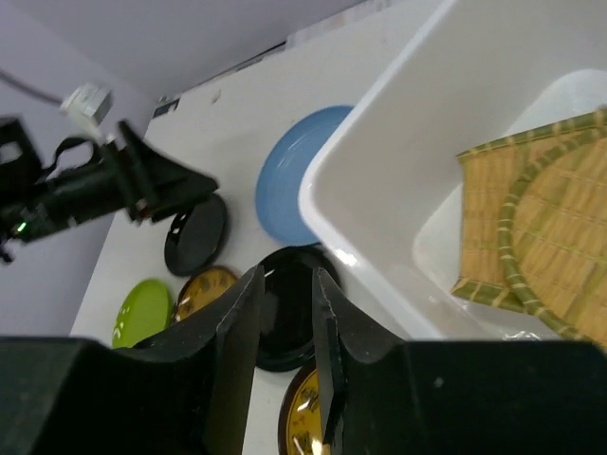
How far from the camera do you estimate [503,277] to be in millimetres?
262

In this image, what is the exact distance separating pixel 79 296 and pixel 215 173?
46.8cm

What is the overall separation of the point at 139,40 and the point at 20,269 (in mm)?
540

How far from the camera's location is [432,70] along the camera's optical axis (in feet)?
0.885

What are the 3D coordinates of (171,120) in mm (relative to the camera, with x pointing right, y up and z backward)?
(-308, 261, -858)

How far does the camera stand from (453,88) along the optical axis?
288mm

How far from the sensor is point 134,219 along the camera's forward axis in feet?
1.308

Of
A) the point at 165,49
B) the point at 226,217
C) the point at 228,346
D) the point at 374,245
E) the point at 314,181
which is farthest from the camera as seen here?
the point at 165,49

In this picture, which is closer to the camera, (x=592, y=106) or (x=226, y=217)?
(x=592, y=106)

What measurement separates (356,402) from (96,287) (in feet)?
2.815

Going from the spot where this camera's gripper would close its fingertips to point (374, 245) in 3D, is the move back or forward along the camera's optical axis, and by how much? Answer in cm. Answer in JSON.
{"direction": "forward", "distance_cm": 15.2}

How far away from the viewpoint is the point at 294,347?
41.4 centimetres

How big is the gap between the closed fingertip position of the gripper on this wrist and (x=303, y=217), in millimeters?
112

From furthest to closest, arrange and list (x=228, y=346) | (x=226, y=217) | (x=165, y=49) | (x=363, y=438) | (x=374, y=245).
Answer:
1. (x=165, y=49)
2. (x=226, y=217)
3. (x=374, y=245)
4. (x=228, y=346)
5. (x=363, y=438)

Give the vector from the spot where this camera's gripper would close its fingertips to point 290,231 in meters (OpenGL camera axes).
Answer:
(-0.011, 0.018, -0.336)

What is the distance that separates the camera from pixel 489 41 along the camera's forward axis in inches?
10.95

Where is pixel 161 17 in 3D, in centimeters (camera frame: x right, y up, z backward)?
(-27.8, 42.2, -71.8)

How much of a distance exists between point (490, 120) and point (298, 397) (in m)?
0.329

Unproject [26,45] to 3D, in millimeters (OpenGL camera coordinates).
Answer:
(-579, 392, -766)

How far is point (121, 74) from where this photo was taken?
89.9 centimetres

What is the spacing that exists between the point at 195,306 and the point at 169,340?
20.00 inches

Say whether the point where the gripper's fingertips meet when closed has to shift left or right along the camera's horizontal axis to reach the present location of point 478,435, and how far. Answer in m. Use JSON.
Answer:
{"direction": "right", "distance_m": 0.020}

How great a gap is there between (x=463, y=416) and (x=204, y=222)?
0.612 meters

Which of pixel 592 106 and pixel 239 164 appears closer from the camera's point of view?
pixel 592 106

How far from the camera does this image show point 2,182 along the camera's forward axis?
0.330 meters

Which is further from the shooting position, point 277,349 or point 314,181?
point 277,349

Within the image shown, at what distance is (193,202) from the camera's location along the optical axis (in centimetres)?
46.3
